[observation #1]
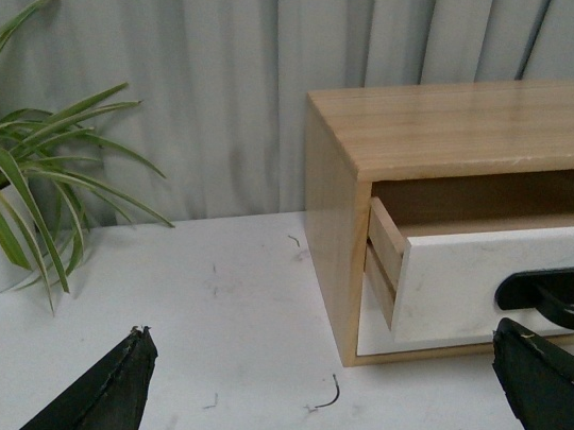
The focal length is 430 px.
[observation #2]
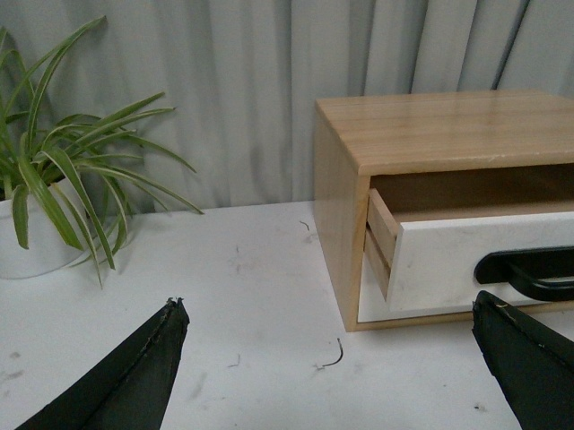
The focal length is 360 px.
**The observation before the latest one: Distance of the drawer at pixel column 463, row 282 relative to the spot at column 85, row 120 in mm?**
509 millimetres.

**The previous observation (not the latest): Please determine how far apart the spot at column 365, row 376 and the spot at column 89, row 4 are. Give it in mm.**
516 millimetres.

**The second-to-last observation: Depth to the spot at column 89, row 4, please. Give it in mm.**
500 millimetres.

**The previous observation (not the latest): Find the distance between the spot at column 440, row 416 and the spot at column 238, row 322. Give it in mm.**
223 millimetres.

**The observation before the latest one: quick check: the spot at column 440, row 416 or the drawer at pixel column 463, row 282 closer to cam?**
The drawer at pixel column 463, row 282.

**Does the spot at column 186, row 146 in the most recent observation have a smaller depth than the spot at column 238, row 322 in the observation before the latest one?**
No.

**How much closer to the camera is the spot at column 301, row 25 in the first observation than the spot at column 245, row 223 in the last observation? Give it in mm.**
94 millimetres.

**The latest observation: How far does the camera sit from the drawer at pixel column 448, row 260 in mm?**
260 millimetres.

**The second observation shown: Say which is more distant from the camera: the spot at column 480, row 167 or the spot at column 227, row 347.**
The spot at column 227, row 347.

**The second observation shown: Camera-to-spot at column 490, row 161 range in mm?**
309 millimetres.

